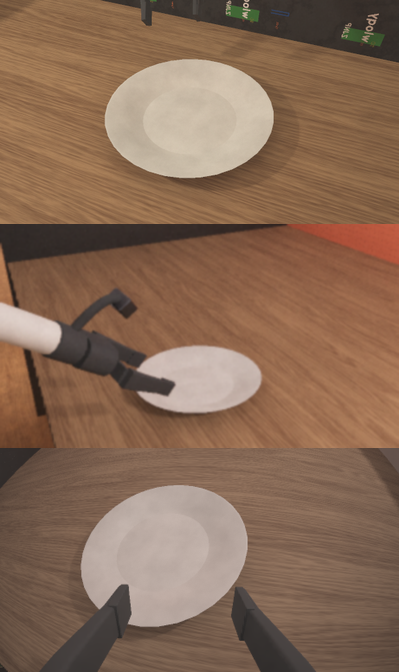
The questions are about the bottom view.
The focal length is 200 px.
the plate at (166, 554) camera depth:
284 millimetres
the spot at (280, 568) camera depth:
258 millimetres
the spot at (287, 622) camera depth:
218 millimetres
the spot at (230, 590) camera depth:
249 millimetres
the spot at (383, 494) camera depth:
323 millimetres
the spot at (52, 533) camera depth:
351 millimetres
